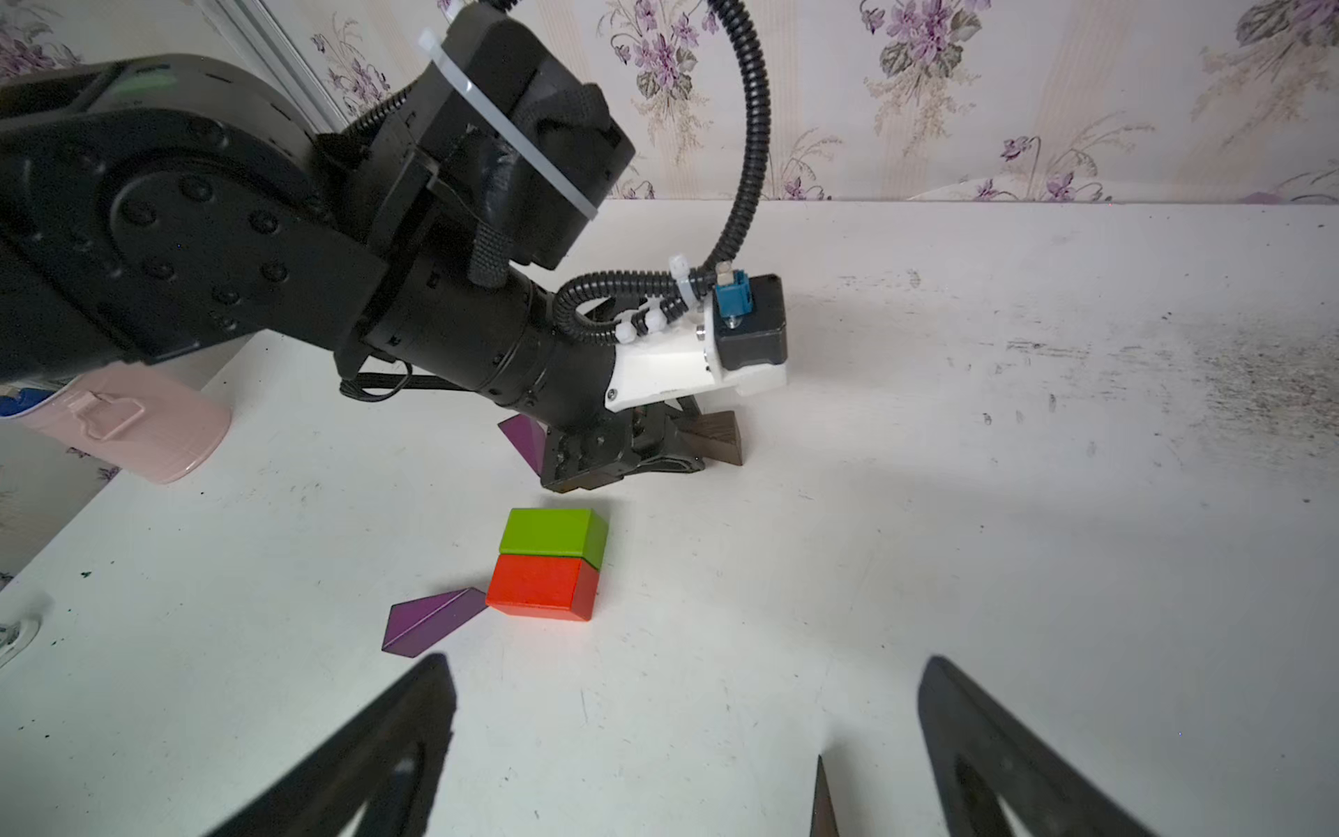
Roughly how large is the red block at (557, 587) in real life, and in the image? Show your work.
True span: about 6.6 cm
Endpoints: (491, 583), (596, 590)
Span in the image = sqrt((596 - 491)^2 + (590 - 583)^2) = 105 px
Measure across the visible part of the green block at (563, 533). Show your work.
True span: about 6.7 cm
Endpoints: (506, 524), (604, 541)
Span in the image = sqrt((604 - 506)^2 + (541 - 524)^2) = 99 px
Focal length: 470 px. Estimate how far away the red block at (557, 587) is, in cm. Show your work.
Distance from the camera = focal length * true span / span in the image = 470 * 6.6 / 105 = 29.5 cm
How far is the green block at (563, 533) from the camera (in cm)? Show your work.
Distance from the camera = focal length * true span / span in the image = 470 * 6.7 / 99 = 31.8 cm
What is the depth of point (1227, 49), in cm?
32.1
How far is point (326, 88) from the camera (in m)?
0.62
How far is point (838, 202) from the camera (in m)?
0.46
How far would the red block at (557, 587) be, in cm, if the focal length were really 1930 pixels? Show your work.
Distance from the camera = focal length * true span / span in the image = 1930 * 6.6 / 105 = 121.3 cm
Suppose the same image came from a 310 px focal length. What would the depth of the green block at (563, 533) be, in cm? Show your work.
Distance from the camera = focal length * true span / span in the image = 310 * 6.7 / 99 = 21.0 cm
